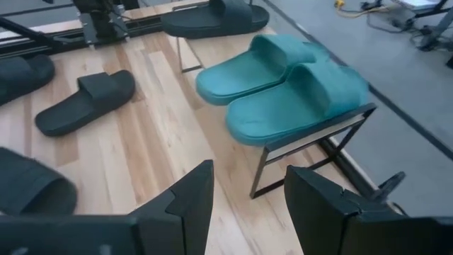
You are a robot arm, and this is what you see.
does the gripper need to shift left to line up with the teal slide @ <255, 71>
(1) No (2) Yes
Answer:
(1)
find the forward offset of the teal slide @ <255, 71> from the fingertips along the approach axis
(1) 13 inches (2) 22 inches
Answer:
(1)
